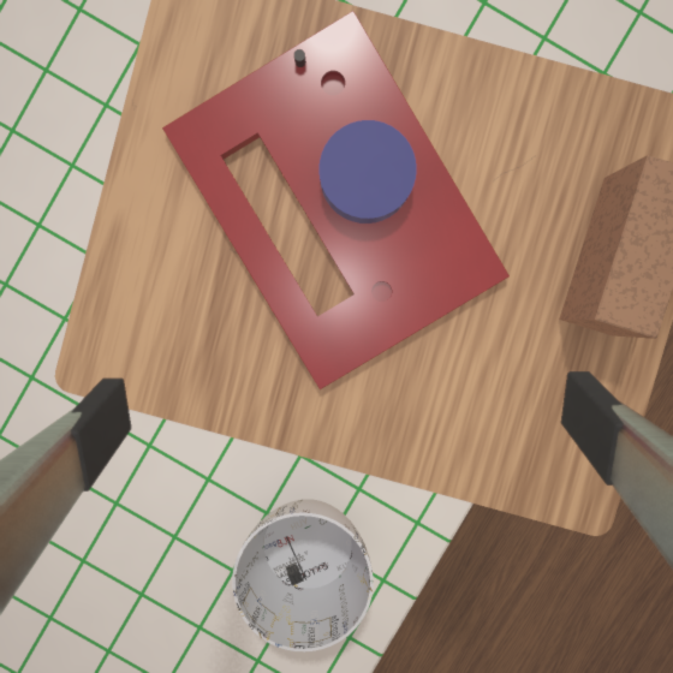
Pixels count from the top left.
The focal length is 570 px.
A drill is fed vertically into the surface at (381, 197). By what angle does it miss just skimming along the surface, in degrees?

90 deg

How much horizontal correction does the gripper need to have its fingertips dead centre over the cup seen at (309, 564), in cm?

12 centimeters

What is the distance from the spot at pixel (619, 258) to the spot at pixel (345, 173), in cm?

15 centimeters

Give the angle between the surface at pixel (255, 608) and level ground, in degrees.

84 deg

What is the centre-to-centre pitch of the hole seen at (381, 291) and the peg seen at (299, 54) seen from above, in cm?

14 centimeters

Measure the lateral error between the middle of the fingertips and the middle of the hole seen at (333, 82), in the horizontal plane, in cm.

15 centimeters

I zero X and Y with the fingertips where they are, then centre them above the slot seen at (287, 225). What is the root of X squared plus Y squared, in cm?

8 centimeters

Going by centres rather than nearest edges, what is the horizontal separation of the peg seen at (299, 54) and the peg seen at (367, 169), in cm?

7 centimeters

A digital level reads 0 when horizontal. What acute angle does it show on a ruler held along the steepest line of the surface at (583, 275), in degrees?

90 deg

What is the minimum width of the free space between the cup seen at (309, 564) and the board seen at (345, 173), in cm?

6 centimeters

